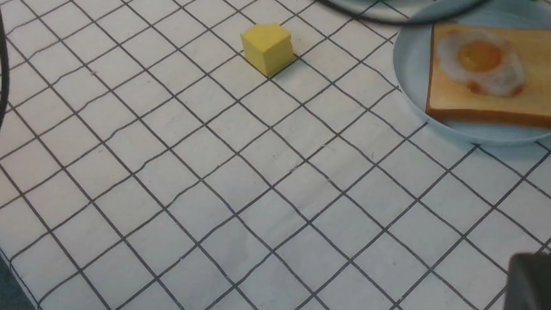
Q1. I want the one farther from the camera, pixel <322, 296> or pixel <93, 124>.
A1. Pixel <93, 124>

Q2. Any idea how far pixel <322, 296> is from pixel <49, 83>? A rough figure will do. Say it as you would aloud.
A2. Three hundred fifty-two millimetres

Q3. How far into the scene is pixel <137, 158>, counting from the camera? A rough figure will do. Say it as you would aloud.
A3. Five hundred thirty-nine millimetres

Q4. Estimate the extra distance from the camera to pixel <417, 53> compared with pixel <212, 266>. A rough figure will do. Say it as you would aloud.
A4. One hundred four millimetres

